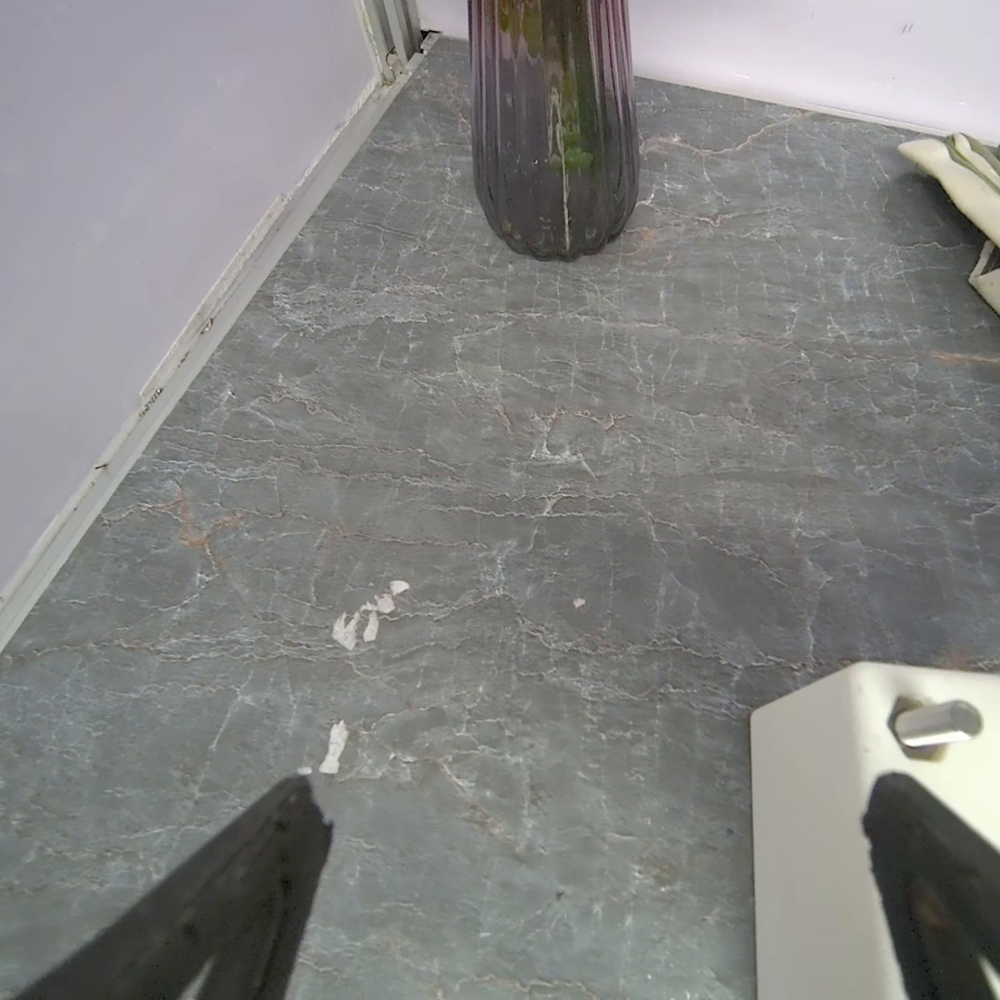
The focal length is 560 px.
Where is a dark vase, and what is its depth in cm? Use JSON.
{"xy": [549, 50], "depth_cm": 27.6}
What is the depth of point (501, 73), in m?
0.28
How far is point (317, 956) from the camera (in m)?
0.21
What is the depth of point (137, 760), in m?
0.24
